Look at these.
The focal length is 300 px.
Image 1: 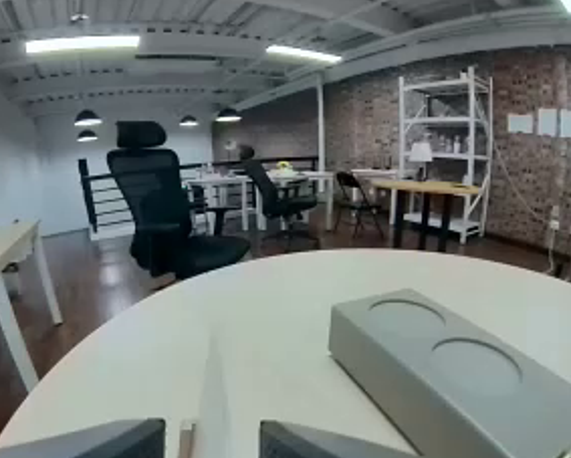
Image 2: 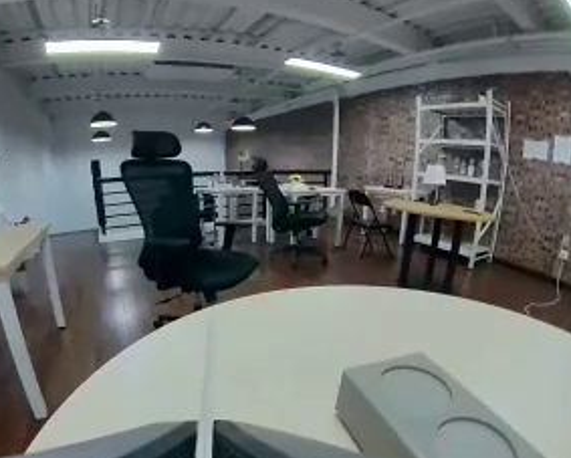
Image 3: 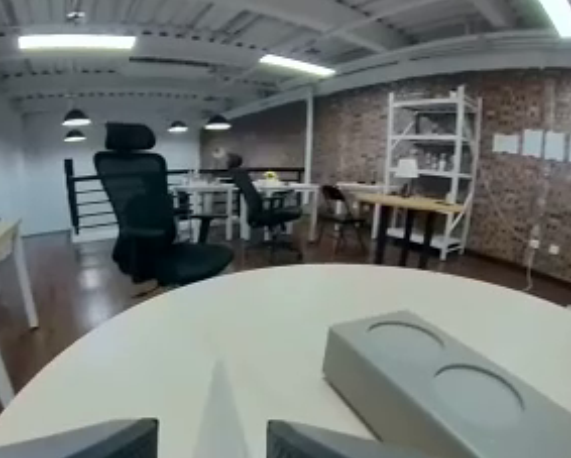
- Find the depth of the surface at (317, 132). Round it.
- 5.9 m
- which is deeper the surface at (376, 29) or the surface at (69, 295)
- the surface at (376, 29)
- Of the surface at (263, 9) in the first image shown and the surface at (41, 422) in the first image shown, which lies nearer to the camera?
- the surface at (41, 422) in the first image shown
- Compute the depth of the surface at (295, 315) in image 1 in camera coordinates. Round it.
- 0.5 m
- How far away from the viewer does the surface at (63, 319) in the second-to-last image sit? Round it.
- 1.6 m
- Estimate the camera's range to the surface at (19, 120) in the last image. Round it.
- 4.7 m
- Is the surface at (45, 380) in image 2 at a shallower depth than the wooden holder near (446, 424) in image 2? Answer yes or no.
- no
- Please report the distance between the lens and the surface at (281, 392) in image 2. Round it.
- 0.4 m
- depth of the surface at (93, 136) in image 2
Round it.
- 5.2 m
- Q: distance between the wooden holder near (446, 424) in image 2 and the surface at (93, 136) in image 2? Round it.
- 6.6 m
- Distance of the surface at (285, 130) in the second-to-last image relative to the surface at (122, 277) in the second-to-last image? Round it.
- 5.2 m
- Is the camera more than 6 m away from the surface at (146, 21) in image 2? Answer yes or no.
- no
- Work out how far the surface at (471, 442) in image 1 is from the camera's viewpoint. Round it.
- 0.2 m
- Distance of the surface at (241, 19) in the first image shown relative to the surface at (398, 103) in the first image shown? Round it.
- 2.5 m
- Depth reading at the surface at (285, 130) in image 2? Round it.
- 6.8 m
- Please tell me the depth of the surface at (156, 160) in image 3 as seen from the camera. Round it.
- 1.7 m
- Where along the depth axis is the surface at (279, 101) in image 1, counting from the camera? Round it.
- 6.5 m
